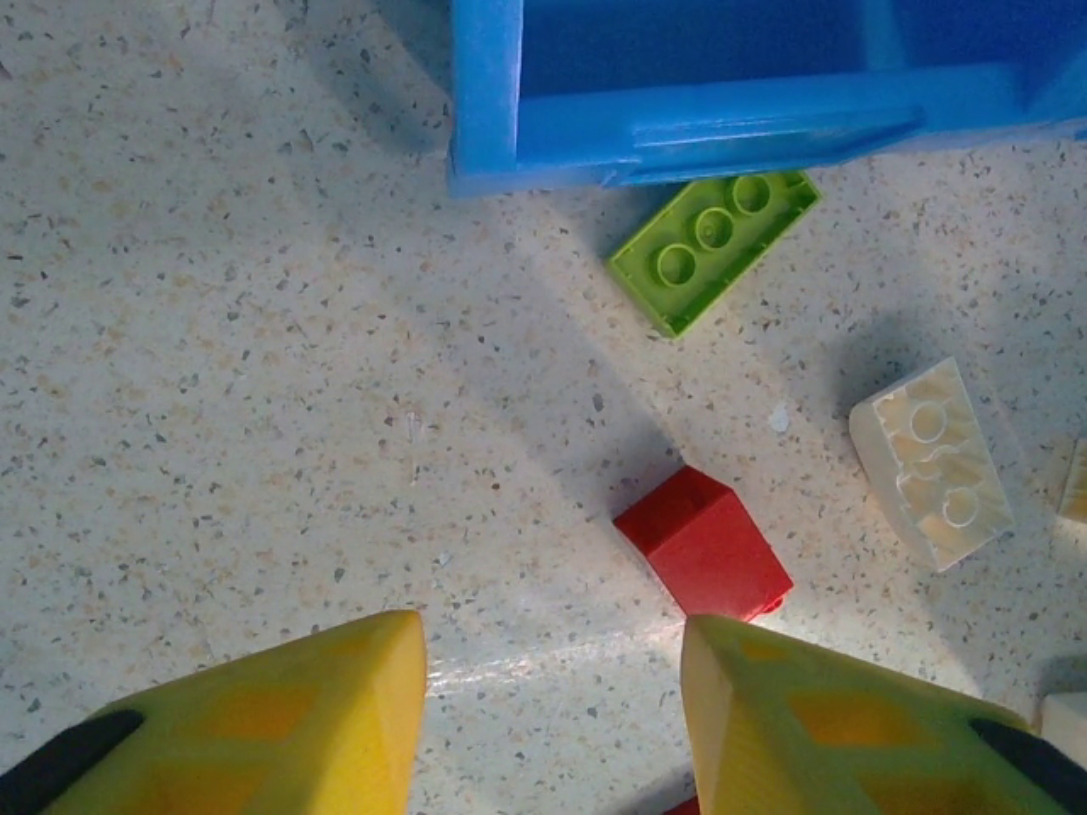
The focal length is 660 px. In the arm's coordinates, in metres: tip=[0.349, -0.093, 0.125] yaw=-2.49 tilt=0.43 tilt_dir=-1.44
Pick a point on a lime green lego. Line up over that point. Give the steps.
Lime green lego: pixel (710, 233)
Where the gripper would land: (471, 482)
Offset right in the picture ~ 0.071 m
Offset up in the picture ~ 0.075 m
Picture right, in the arm's axes = (cos(yaw), sin(yaw)) = (cos(-2.49), sin(-2.49)) = (-0.795, -0.606)
Picture up, in the arm's axes = (-sin(yaw), cos(yaw)) = (0.606, -0.795)
Move = offset right * picture right + offset up * picture up = 0.071 * (-0.795, -0.606) + 0.075 * (0.606, -0.795) = (-0.011, -0.103) m
Goal = tip + move = (0.349, -0.093) + (-0.011, -0.103) = (0.338, -0.196) m
Length of the move = sqrt((-0.011)**2 + (-0.103)**2) = 0.104 m
Lined up already (within 0.02 m)? 0.104 >= 0.02, so no
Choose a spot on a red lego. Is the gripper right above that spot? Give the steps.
Red lego: pixel (692, 527)
Where the gripper would land: (471, 482)
Offset right in the picture ~ 0.059 m
Offset up in the picture ~ -0.008 m
Picture right, in the arm's axes = (cos(yaw), sin(yaw)) = (cos(-2.49), sin(-2.49)) = (-0.795, -0.606)
Picture up, in the arm's axes = (-sin(yaw), cos(yaw)) = (0.606, -0.795)
Move = offset right * picture right + offset up * picture up = 0.059 * (-0.795, -0.606) + (-0.008) * (0.606, -0.795) = (-0.052, -0.029) m
Goal = tip + move = (0.349, -0.093) + (-0.052, -0.029) = (0.297, -0.122) m
Length of the move = sqrt((-0.052)**2 + (-0.029)**2) = 0.060 m
Lined up (within 0.02 m)? 0.060 >= 0.02, so no
